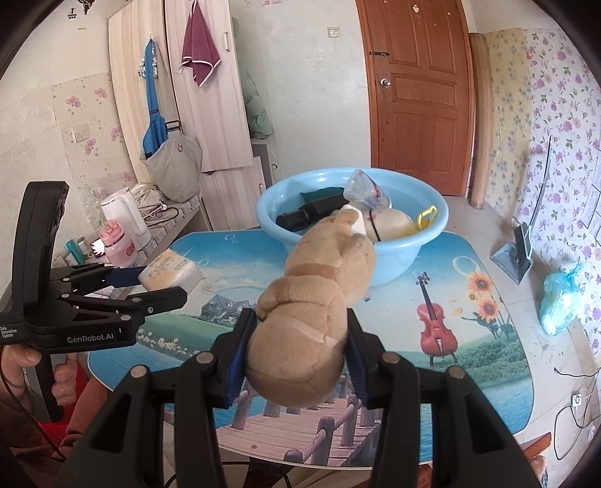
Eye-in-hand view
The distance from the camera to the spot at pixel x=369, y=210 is 0.267 m.
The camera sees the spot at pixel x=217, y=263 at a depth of 0.369 m.
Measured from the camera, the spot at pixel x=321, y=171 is 0.391 m away.
